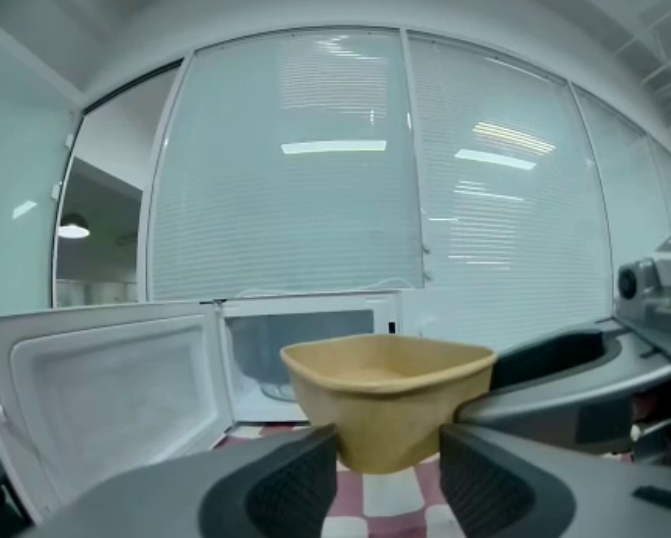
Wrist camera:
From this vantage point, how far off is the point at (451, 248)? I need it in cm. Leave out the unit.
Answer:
79.2
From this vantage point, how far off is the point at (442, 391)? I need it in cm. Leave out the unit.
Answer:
9.1
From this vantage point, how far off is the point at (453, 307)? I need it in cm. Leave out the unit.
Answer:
35.9
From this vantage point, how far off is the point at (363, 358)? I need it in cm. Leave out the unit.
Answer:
20.6
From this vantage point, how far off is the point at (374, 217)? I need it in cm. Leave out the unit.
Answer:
82.4
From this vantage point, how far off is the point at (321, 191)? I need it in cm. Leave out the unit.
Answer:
85.0
